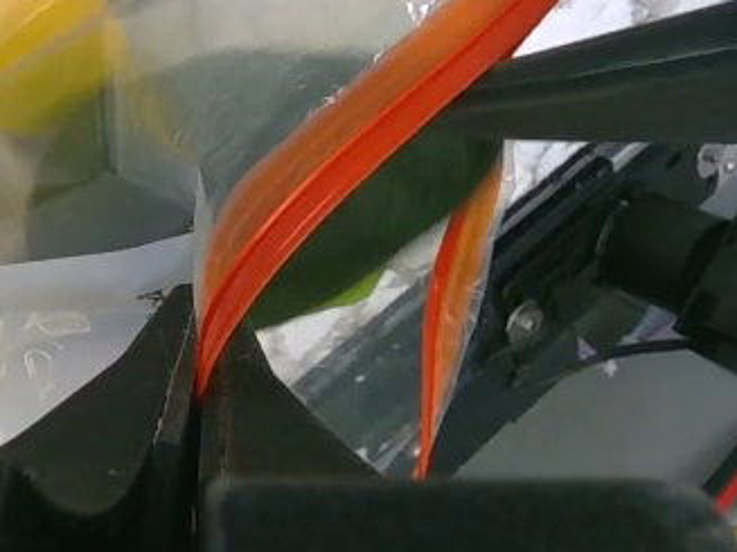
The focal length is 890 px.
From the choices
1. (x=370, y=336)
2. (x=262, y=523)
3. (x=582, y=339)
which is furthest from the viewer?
(x=582, y=339)

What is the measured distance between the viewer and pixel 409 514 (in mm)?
33

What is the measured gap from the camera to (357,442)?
1.635ft

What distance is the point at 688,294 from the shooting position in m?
0.511

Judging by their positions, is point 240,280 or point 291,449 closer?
point 291,449

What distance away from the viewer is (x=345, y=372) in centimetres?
46.7

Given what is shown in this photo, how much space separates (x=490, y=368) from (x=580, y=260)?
0.084 metres

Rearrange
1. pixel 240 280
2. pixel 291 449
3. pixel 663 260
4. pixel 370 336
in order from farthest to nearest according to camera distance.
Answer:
pixel 663 260 > pixel 370 336 > pixel 240 280 > pixel 291 449

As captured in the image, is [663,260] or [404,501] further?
[663,260]

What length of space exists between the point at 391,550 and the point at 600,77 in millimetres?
95

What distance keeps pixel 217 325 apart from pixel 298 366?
0.326 m

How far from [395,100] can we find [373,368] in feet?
1.197

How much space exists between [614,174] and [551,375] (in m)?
0.134

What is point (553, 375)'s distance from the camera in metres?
0.594

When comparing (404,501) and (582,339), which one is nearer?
(404,501)

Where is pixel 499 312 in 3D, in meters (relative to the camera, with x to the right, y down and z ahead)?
(0.073, 0.020, 0.525)

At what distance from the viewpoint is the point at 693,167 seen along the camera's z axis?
1.941 ft

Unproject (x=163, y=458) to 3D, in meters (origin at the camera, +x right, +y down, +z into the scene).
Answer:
(-0.019, 0.017, 0.079)

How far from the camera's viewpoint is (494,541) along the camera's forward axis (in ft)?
0.108

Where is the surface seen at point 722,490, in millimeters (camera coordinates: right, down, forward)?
(301, 183, 825)

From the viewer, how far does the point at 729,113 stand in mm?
132

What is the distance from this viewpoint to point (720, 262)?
49.8cm

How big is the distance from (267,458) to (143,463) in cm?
1.1
